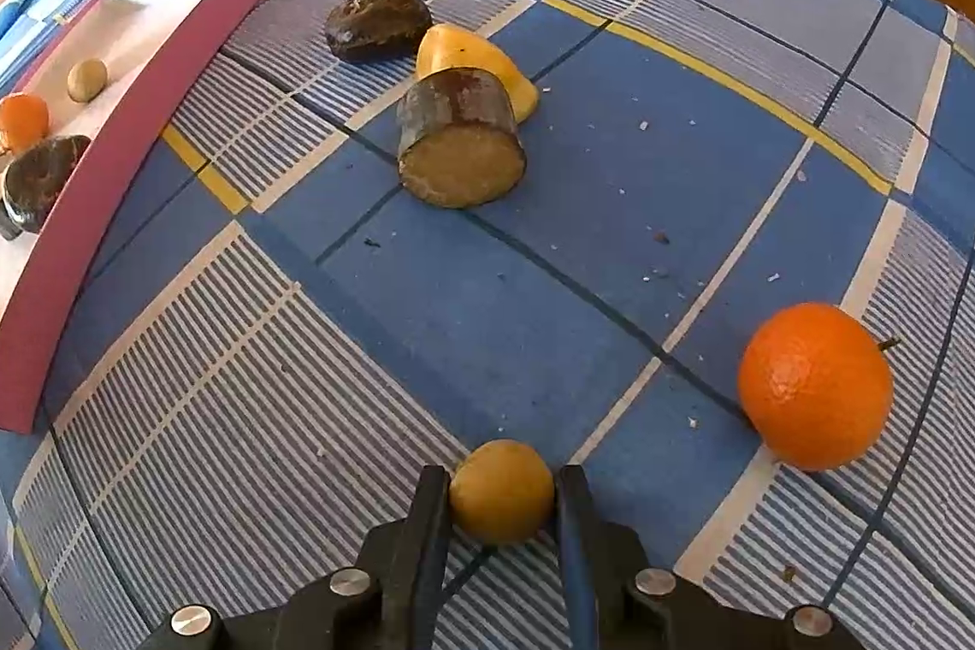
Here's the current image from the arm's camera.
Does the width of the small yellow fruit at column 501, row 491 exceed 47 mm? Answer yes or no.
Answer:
No
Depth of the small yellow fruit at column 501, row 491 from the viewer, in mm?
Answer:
About 107 mm
